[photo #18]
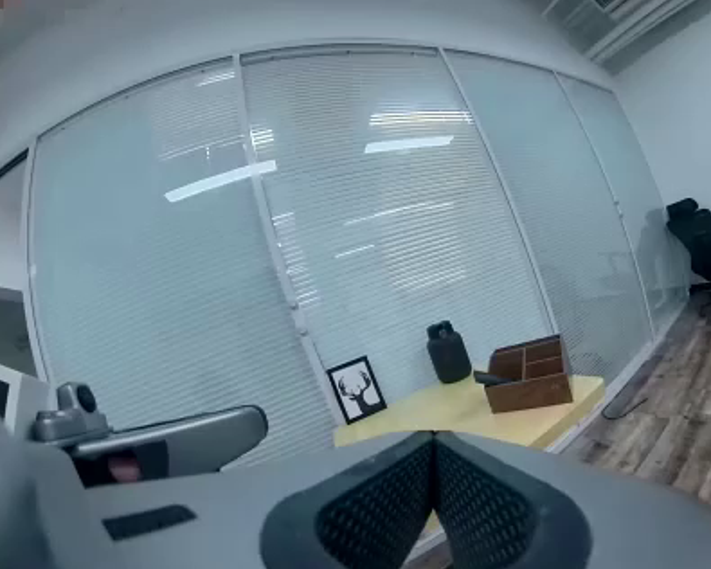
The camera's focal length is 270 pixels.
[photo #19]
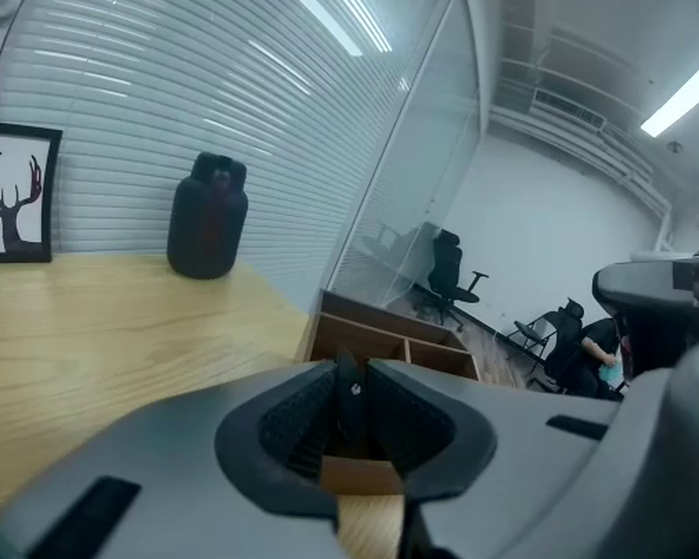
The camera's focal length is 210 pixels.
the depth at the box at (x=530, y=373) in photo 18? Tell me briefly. 20in.
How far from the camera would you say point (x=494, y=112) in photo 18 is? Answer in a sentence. It's about 51in away.
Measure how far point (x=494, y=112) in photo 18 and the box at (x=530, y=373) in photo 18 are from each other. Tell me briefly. Around 59in.
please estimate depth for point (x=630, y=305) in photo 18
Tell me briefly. Estimated at 47in.
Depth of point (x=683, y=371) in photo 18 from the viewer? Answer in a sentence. The camera is 32in from point (x=683, y=371) in photo 18.
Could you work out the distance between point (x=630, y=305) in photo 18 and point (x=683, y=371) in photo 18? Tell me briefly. Best guess: 22in.
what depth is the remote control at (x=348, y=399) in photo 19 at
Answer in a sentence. The depth is 4in.
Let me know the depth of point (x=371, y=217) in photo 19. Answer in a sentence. I'd estimate 39in.
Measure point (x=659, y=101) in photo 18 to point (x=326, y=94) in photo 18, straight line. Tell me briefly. 119in or so.
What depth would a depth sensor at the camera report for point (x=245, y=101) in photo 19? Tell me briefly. Roughly 13in from the viewpoint.
